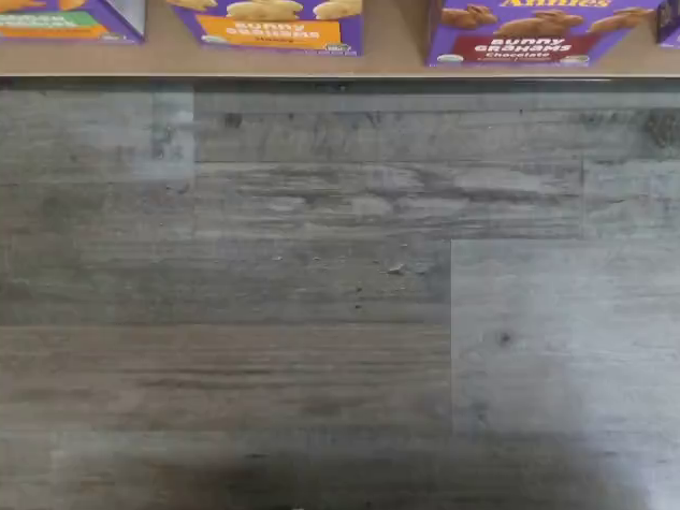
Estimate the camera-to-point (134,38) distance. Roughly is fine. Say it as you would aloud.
Fifty-five centimetres
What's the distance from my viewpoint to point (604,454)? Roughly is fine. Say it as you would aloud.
Sixty-two centimetres
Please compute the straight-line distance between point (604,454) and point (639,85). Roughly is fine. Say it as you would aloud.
Thirty-five centimetres
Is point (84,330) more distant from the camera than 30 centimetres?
Yep
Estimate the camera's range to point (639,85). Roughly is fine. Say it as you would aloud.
Sixty-two centimetres
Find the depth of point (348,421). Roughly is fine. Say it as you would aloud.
Sixty-two centimetres
